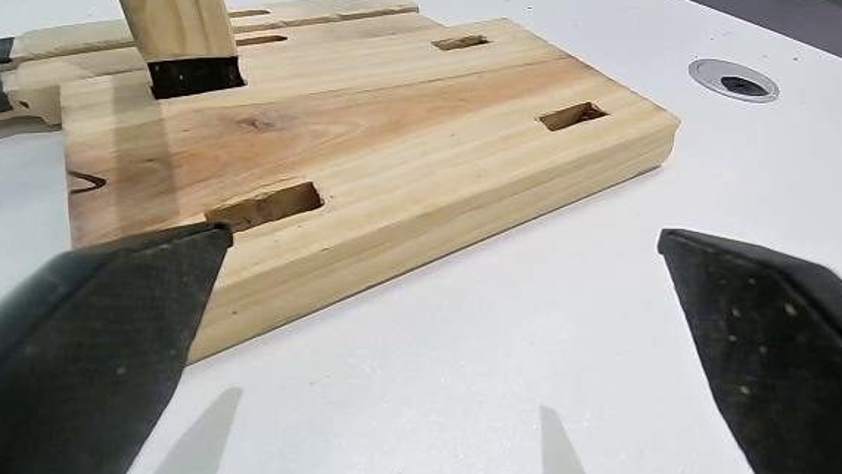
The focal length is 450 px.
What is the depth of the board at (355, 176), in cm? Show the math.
Actual span ≈ 22.9 cm
Endpoints: (73, 233), (669, 113)
Span in pixels = √((669 − 73)² + (233 − 113)²) = 608 px
Depth = focal length × actual span / span in pixels = 450 × 22.9 / 608 = 16.9 cm
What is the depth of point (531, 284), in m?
0.161
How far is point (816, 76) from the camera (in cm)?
32.7
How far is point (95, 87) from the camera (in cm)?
17.8
